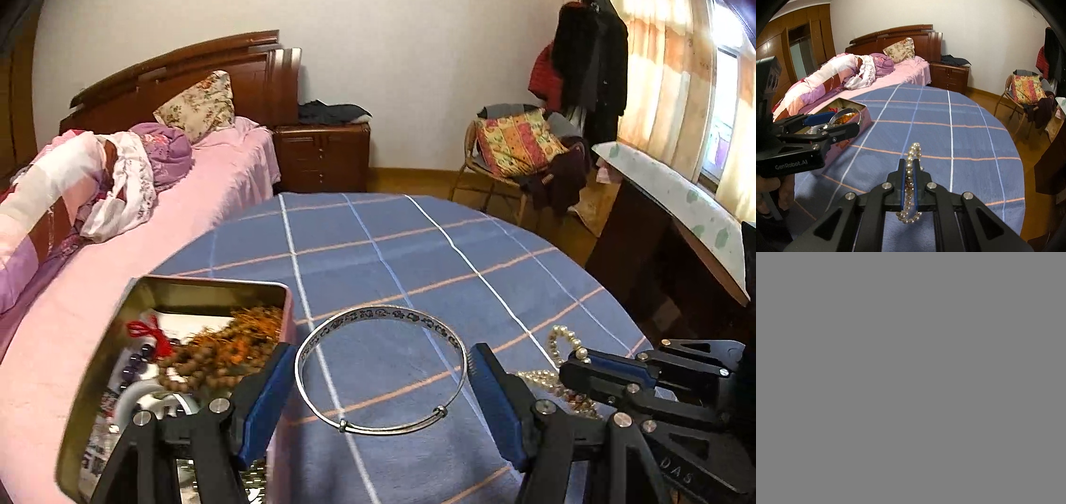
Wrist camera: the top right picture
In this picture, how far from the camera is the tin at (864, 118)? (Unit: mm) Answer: about 272 millimeters
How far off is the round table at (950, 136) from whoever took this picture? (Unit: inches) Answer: about 9.5 inches
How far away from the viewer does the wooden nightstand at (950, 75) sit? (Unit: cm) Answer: about 137.6 centimeters
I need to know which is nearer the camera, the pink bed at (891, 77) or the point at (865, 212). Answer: the point at (865, 212)
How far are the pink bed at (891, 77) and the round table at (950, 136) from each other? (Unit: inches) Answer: about 38.4 inches
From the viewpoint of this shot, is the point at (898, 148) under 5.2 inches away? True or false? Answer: false
